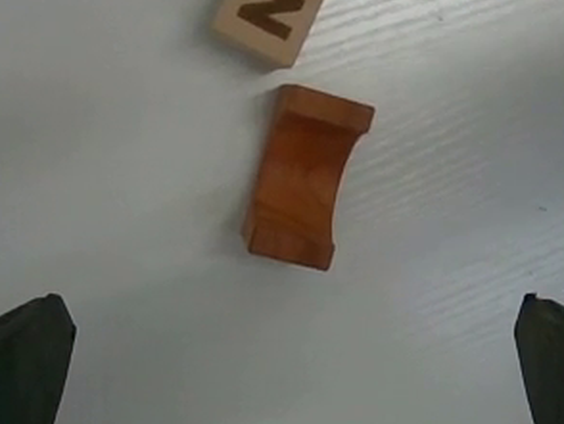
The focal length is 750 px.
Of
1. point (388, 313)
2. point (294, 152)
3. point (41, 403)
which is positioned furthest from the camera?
point (388, 313)

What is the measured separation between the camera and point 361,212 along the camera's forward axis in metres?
0.291

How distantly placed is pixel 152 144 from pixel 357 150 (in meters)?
0.077

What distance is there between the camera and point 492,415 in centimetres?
31.4

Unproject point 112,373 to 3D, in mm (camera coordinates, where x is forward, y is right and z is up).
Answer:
(290, -65, -61)

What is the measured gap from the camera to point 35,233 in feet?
0.910

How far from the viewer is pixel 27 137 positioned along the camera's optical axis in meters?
0.272

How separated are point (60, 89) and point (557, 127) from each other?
0.190m

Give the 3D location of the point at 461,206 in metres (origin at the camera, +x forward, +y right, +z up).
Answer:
(0.296, 0.072, 0.002)

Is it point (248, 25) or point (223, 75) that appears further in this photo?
point (223, 75)

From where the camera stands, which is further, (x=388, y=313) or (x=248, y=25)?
(x=388, y=313)

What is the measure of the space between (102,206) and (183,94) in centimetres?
5.0

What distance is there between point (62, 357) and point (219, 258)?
140 mm

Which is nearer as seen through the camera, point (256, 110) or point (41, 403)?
point (41, 403)

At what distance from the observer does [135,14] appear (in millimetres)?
269

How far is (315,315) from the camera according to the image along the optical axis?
0.296m

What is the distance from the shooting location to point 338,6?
277mm

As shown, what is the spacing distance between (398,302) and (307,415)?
0.192 feet

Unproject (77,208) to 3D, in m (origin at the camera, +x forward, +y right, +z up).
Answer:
(0.278, -0.074, 0.001)

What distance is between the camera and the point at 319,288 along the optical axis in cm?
29.4

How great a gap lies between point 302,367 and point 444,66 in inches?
5.13

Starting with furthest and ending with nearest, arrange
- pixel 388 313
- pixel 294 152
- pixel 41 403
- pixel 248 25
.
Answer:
pixel 388 313 > pixel 294 152 > pixel 248 25 > pixel 41 403

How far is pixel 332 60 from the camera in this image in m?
0.280
